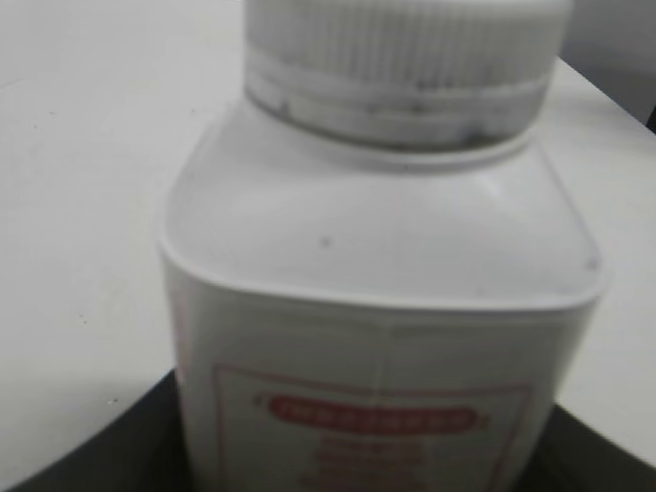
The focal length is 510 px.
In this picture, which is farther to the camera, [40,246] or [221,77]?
[221,77]

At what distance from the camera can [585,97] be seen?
399 millimetres

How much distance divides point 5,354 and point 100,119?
166 millimetres

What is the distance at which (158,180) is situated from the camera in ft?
0.749

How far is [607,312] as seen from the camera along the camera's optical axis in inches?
7.36

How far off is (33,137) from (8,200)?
2.33 inches

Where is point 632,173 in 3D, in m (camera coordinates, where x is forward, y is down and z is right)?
(0.290, -0.041, 0.171)

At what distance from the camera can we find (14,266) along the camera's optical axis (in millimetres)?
171

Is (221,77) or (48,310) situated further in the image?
(221,77)

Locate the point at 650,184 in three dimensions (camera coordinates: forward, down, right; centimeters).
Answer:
(28.2, -3.4, 17.6)

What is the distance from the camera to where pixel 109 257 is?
18.1 centimetres

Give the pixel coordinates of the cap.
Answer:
(402, 56)

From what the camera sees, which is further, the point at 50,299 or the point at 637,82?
the point at 637,82

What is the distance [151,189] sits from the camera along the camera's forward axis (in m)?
0.221

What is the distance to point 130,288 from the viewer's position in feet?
0.556

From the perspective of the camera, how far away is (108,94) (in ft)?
0.988

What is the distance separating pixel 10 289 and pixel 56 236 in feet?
0.099

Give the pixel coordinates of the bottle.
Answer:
(380, 340)

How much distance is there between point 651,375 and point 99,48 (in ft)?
1.254
